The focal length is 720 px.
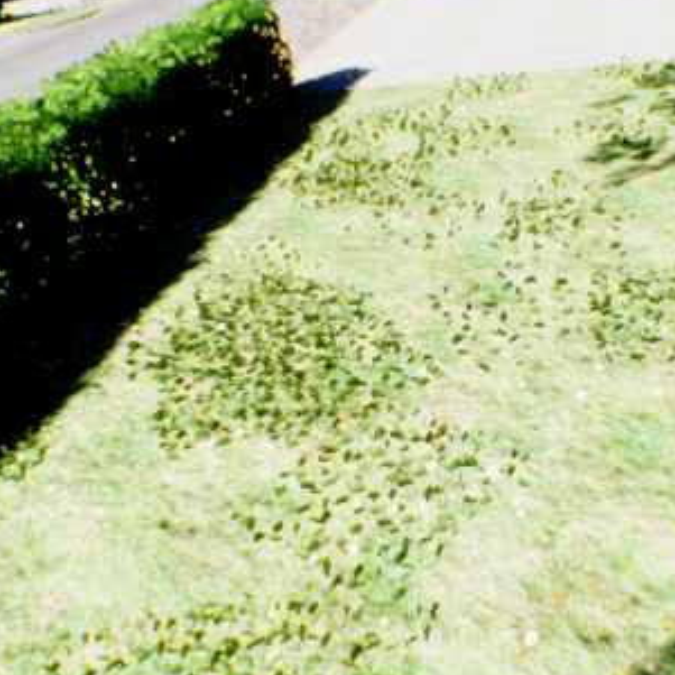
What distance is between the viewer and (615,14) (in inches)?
590

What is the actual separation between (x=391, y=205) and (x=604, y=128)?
3.30m

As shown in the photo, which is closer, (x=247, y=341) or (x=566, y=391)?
(x=566, y=391)

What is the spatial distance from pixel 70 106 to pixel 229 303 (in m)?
3.33

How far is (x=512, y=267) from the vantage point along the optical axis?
703cm

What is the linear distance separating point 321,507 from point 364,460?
19.1 inches

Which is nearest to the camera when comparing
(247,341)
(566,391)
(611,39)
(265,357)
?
(566,391)

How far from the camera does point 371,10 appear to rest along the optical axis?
20.5 meters

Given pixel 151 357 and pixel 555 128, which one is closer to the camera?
pixel 151 357

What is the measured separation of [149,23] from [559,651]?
2574 cm

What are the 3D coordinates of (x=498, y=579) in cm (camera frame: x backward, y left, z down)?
(-414, -97, 143)

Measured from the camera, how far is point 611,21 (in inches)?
573

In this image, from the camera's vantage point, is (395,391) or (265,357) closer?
(395,391)

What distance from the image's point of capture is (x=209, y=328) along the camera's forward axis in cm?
734

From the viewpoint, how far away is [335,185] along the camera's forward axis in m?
9.90

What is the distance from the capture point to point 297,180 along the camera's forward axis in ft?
33.5

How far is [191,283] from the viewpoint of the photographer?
8.40m

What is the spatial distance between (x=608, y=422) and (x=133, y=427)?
3868mm

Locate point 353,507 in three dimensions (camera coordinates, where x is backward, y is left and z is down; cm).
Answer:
(-495, -14, 115)

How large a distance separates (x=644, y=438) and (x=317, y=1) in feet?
72.2

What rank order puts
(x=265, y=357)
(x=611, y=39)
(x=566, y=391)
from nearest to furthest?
(x=566, y=391) < (x=265, y=357) < (x=611, y=39)

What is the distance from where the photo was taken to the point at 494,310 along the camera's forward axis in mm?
6508

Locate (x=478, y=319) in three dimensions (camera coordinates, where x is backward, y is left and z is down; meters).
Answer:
(-6.45, -1.32, -0.17)
